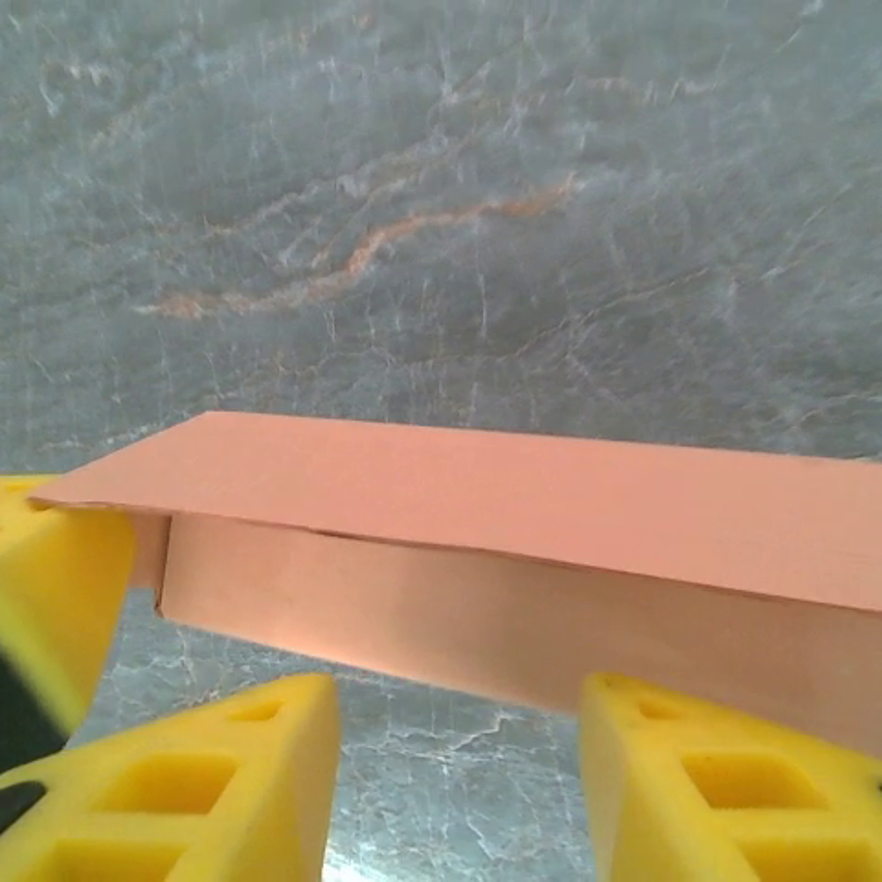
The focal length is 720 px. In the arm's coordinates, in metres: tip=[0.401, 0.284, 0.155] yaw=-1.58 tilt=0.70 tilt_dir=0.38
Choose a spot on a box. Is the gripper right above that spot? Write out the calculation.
Box: pixel (596, 554)
Spot straight below the gripper: (521, 668)
Error right in the picture ≈ 0.018 m
Error up in the picture ≈ 0.020 m
Picture right, in the arm's axes = (cos(yaw), sin(yaw)) = (cos(-1.58), sin(-1.58)) = (-0.009, -1.000)
Picture up, in the arm's axes = (-sin(yaw), cos(yaw)) = (1.000, -0.009)
Move = error right · picture right + error up · picture up = 0.018 · (-0.009, -1.000) + 0.020 · (1.000, -0.009) = (0.020, -0.018) m
New position = tip + move = (0.401, 0.284) + (0.020, -0.018) = (0.421, 0.266) m
Length of the move = √(0.020² + (-0.018)²) = 0.027 m
Lined up (within 0.02 m)? 0.027 ≥ 0.02, so no
